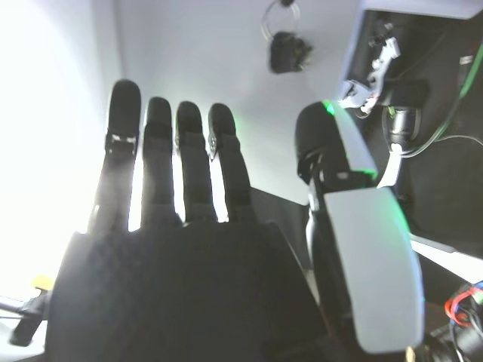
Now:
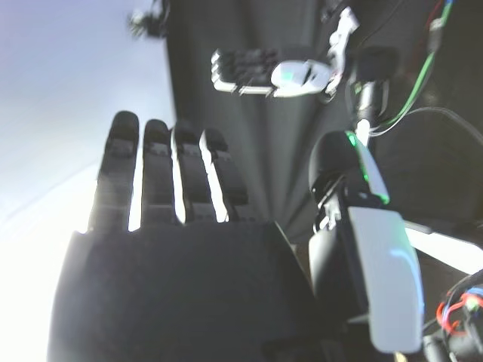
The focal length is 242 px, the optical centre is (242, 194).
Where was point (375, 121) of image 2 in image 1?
[407, 144]
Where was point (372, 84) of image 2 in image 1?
[405, 111]
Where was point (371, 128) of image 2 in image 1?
[404, 151]
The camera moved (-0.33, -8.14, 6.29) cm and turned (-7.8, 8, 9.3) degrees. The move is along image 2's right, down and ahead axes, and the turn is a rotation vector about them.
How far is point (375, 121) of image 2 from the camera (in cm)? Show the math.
Match in image 1: (407, 144)
Lens distortion: too large to triangulate
Depth by eye ≈ 44.1 cm
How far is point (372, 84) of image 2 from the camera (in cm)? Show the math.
Match in image 1: (405, 111)
Lens distortion: too large to triangulate
Depth by eye ≈ 39.7 cm
